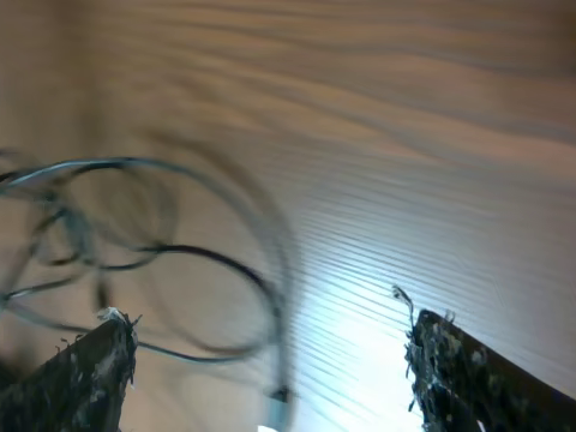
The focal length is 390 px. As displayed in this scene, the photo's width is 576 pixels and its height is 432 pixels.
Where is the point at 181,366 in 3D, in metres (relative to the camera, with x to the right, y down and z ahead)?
(-0.089, 0.126, 0.321)

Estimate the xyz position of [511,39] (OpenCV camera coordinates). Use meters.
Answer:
(0.099, -0.079, 0.180)

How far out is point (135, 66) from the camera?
0.30 metres

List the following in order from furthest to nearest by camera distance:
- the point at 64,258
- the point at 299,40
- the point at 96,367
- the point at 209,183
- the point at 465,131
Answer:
1. the point at 64,258
2. the point at 209,183
3. the point at 299,40
4. the point at 465,131
5. the point at 96,367

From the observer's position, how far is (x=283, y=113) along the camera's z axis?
24.1 centimetres

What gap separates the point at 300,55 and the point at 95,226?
25.0cm

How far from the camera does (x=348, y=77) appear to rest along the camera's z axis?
0.22 meters

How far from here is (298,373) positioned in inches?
10.32

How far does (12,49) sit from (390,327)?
454 millimetres

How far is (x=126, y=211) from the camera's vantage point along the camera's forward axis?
0.33m

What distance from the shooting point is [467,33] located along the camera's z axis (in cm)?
18.8

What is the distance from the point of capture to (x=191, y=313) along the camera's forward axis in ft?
1.00

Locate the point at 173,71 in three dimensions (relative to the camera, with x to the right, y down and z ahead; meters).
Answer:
(-0.085, -0.107, 0.280)

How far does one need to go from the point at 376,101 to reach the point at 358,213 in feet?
0.20

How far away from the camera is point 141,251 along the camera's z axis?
32.7 cm

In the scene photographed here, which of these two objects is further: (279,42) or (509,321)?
(279,42)

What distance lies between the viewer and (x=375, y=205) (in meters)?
0.22

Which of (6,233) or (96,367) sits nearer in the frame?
(96,367)

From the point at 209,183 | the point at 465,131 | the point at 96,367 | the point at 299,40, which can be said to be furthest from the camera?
the point at 209,183

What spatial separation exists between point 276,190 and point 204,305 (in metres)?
0.11

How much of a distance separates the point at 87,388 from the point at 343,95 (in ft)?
0.63

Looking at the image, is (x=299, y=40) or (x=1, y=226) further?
(x=1, y=226)
